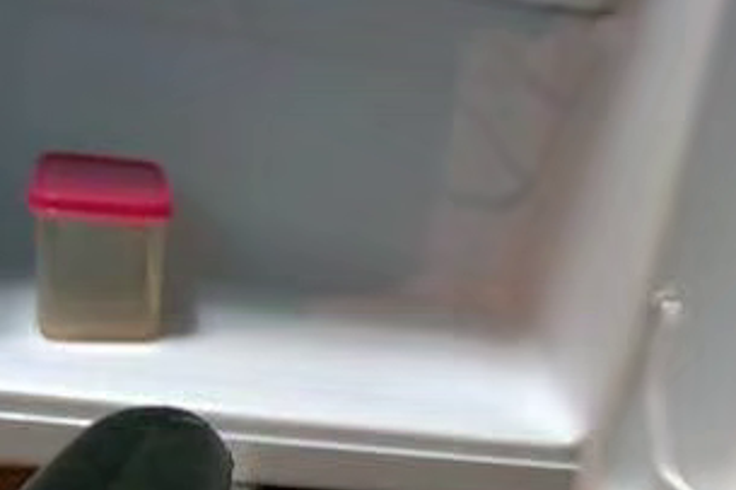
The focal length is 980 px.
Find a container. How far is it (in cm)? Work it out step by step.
Position in the image: (102, 208)
Edge pixels: (37, 246), (162, 246)
Span in pixels = 162 - 37 = 125 px
Real span: about 5.5 cm
Distance = focal length * real span / span in pixels = 980 * 5.5 / 125 = 43.1 cm
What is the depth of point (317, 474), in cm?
43.2
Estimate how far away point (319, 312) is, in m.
0.548
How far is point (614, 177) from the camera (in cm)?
44.7
